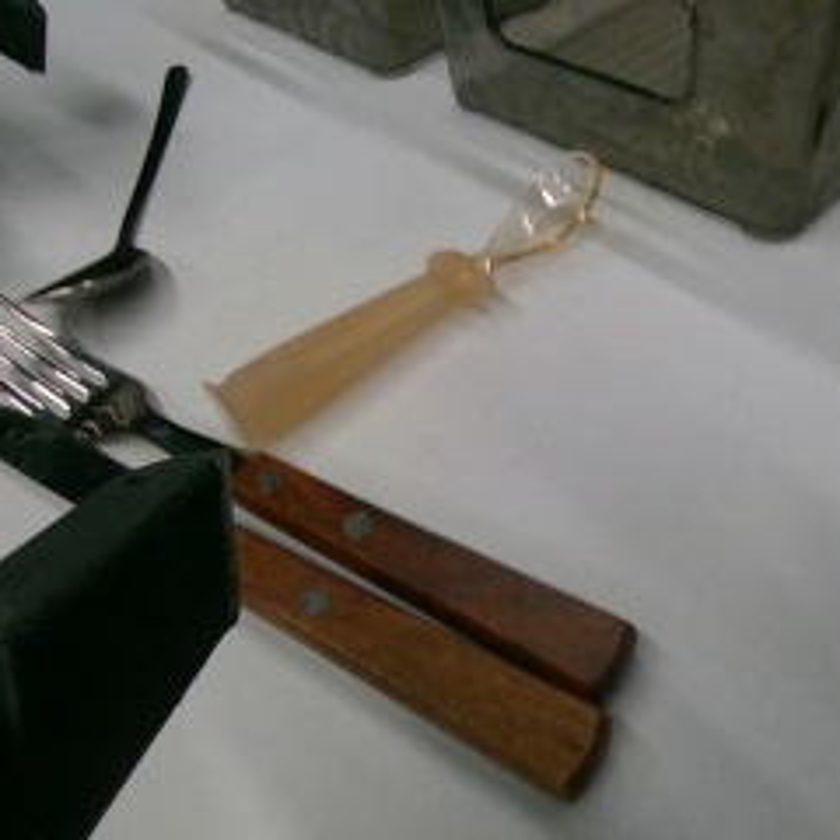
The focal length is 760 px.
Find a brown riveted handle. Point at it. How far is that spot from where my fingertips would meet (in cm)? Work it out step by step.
Where the fingertips would meet: at (573, 464), depth ~ 11.2 cm
Brown riveted handle: at (537, 624), depth ~ 14.0 cm
Ahead = object depth - fingertip depth = 14.0 - 11.2 = 2.8 cm
Right of the fingertips ~ -0.4 cm
Down from the fingertips ~ 3.1 cm
Straight-line distance = sqrt(ahead**2 + right**2 + down**2) = sqrt(2.8**2 + (-0.4)**2 + 3.1**2) = 4.2 cm
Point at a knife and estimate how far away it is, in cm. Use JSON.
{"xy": [516, 719], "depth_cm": 12.9}
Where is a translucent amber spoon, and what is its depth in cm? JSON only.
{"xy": [295, 376], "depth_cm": 18.9}
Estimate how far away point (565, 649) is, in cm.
13.7
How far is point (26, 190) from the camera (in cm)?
29.3
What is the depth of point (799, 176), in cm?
20.3
